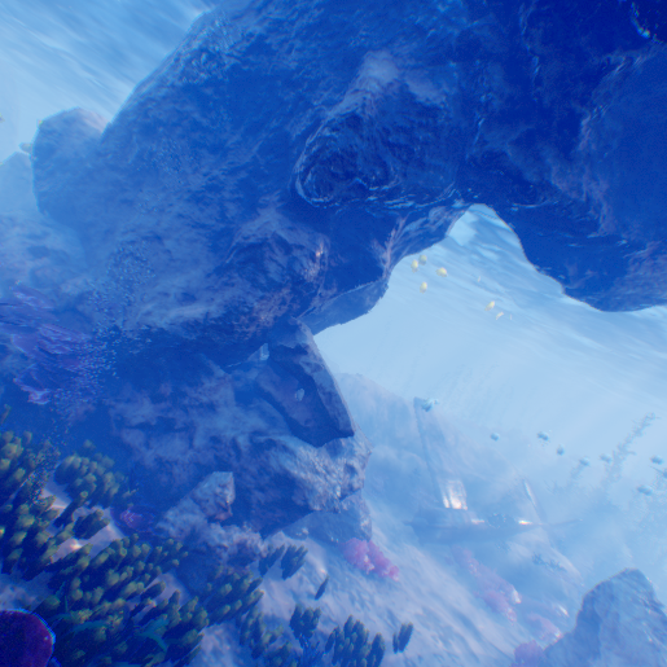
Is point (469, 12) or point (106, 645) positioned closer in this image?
point (106, 645)

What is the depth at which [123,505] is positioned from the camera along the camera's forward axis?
7.89 meters

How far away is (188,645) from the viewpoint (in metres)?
6.10

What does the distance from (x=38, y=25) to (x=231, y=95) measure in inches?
797

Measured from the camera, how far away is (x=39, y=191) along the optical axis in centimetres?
1395

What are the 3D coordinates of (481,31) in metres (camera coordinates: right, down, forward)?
(2.58, -5.25, 7.43)

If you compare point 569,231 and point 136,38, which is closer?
point 569,231

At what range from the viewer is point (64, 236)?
13.3 metres

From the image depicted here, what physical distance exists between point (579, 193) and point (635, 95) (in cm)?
177

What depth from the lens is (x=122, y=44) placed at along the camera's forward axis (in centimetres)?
1933

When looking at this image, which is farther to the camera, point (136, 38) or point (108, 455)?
point (136, 38)

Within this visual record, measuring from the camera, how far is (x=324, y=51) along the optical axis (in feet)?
30.3

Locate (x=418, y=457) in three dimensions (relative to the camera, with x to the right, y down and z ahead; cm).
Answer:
(449, 656, 2143)

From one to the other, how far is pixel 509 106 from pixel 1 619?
33.6 ft

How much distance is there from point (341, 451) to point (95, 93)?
34272mm

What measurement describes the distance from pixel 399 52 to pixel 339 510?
11633 millimetres

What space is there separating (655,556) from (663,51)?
29063mm

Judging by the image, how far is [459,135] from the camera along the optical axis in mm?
8431

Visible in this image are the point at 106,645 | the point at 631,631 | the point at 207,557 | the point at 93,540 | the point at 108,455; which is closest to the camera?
the point at 106,645

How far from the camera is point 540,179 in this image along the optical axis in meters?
7.72

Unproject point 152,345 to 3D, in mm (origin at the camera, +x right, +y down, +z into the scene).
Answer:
(-4065, 283, 9339)

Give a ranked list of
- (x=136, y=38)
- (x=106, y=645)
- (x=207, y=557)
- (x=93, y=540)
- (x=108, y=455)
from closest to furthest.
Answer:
1. (x=106, y=645)
2. (x=93, y=540)
3. (x=207, y=557)
4. (x=108, y=455)
5. (x=136, y=38)

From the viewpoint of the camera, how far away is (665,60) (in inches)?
277
